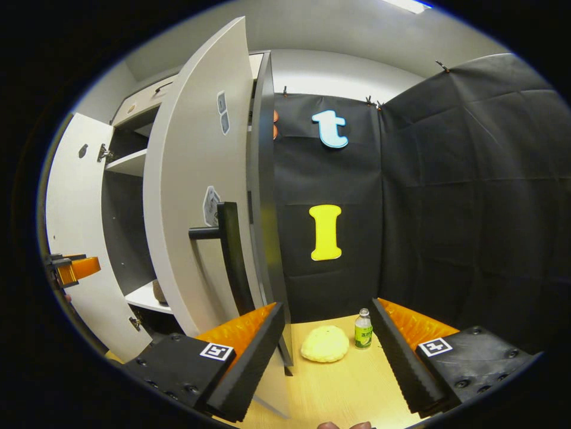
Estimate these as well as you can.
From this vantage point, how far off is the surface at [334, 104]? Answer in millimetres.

994 millimetres.

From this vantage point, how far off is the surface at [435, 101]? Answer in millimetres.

507 millimetres.

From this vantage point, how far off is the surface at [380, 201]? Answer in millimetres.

1027 millimetres.

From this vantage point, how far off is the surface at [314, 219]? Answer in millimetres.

994 millimetres.

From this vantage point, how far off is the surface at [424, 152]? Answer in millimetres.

676 millimetres.

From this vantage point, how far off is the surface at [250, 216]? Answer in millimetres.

348 millimetres.

